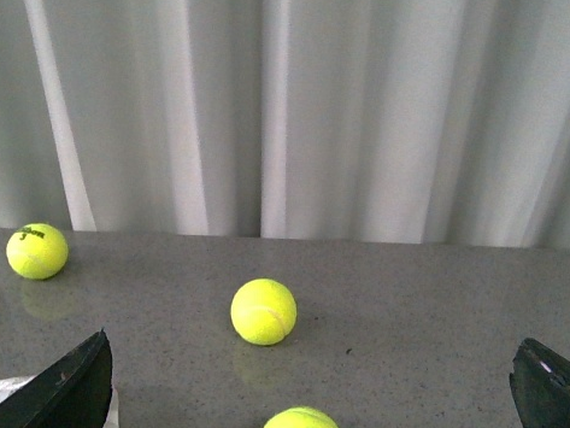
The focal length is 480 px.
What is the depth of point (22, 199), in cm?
72.2
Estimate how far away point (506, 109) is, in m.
0.620
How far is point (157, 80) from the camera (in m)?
0.608
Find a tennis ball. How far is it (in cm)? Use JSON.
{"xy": [262, 304], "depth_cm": 47.3}
